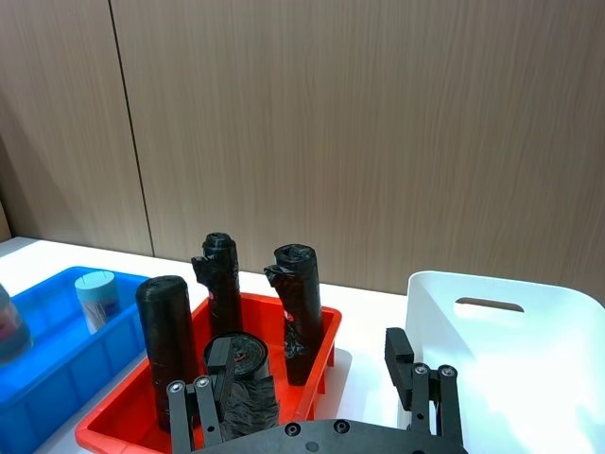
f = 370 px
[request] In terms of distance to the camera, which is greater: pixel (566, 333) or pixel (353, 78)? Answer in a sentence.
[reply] Pixel (353, 78) is farther.
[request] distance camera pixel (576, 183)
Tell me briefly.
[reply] 49.8 cm from the camera.
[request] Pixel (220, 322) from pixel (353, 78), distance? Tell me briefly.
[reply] Close to 38.3 cm.
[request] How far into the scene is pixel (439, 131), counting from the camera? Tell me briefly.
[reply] Depth: 52.6 cm.
